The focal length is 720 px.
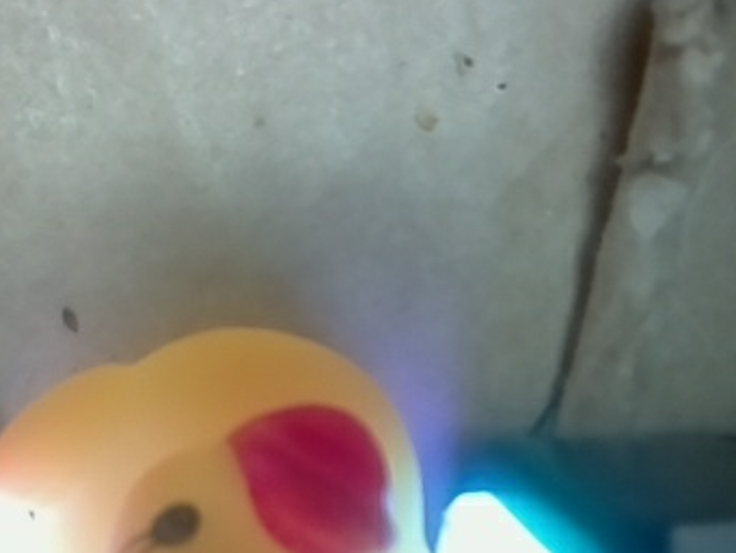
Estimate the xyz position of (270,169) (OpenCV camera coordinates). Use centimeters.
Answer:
(-0.8, -0.9, 6.1)

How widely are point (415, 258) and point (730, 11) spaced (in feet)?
0.11

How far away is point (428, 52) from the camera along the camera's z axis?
6.2 cm

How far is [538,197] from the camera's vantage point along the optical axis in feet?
0.21

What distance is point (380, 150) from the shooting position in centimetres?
6.2

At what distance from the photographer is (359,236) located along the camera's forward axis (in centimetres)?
6.3

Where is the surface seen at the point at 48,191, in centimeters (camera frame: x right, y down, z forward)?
(-2.7, -0.7, 5.7)

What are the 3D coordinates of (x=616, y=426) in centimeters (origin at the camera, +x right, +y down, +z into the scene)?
(2.2, 1.3, 6.8)

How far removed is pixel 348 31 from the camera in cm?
6.1

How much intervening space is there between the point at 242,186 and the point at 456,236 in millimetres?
19

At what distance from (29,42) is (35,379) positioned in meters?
0.03

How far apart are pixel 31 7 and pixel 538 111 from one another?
4.4 centimetres

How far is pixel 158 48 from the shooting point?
58 mm

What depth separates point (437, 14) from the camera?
6.2cm

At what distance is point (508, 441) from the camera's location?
0.07m

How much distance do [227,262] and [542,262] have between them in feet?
0.09

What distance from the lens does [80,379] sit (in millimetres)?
58

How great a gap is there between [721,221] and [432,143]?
0.03 metres
